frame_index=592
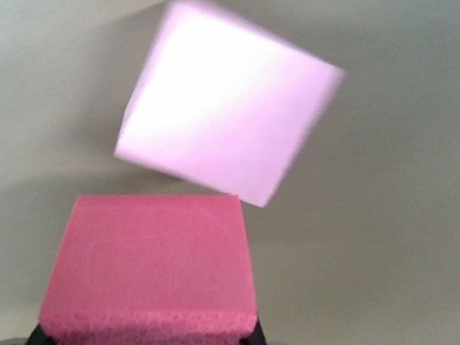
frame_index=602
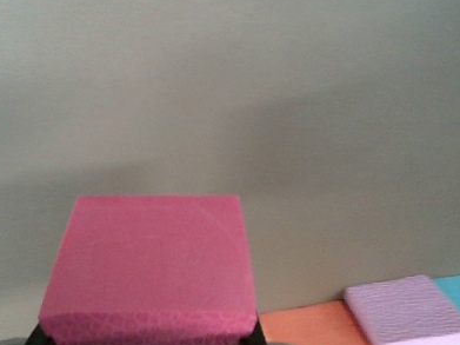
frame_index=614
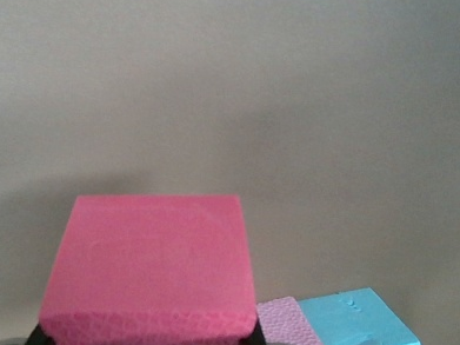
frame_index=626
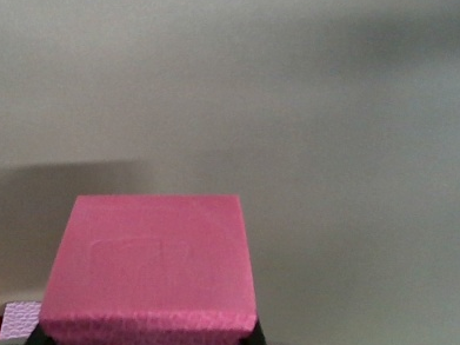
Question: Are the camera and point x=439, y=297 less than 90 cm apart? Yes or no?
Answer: Yes.

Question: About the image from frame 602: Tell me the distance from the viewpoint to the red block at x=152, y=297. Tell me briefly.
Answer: Roughly 12.6 cm.

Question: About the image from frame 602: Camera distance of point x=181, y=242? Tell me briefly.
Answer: Close to 14.9 cm.

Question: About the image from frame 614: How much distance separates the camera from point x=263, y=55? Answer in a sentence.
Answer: The camera is 27.4 cm from point x=263, y=55.

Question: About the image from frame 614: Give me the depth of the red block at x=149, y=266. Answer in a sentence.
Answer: It's roughly 13.7 cm from the lens.

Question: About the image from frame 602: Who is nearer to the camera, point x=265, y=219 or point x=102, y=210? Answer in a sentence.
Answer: The closer one is point x=102, y=210.

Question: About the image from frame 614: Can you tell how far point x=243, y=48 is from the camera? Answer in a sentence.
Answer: The depth is 27.0 cm.

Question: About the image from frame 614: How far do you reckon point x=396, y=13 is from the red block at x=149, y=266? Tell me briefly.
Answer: 23.0 cm or so.

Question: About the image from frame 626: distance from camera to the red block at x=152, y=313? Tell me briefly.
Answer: Close to 12.2 cm.

